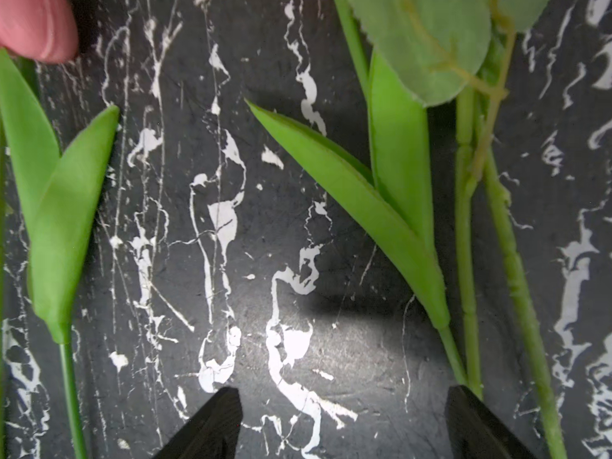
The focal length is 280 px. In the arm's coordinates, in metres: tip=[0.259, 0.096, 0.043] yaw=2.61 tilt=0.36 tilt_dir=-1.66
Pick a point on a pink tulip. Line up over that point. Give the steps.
Pink tulip: pixel (22, 21)
Spot straight below the gripper: (366, 351)
Error right in the picture: about -0.125 m
Error up in the picture: about 0.122 m
Picture right, in the arm's axes = (cos(yaw), sin(yaw)) = (cos(2.61), sin(2.61)) = (-0.862, 0.507)
Picture up, in the arm's axes = (-sin(yaw), cos(yaw)) = (-0.507, -0.862)
Move = error right * picture right + error up * picture up = -0.125 * (-0.862, 0.507) + 0.122 * (-0.507, -0.862) = (0.046, -0.169) m
Target = tip + move = (0.259, 0.096) + (0.046, -0.169) = (0.305, -0.073) m
Distance to move = sqrt(0.046^2 + (-0.169)^2) = 0.175 m
Lined up before moving (within 0.02 m)? 0.175 >= 0.02, so no
